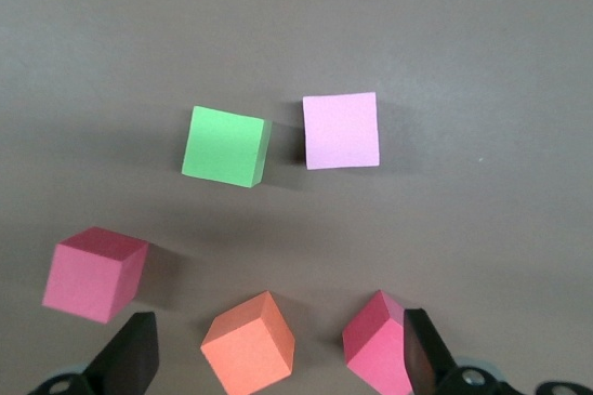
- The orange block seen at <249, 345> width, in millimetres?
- Roughly 81 millimetres.
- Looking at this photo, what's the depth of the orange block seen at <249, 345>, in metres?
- 0.36 metres, roughly.
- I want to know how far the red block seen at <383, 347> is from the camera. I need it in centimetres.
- Somewhere near 35 centimetres.
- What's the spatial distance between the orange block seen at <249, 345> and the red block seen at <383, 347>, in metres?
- Somewhere around 0.12 metres.
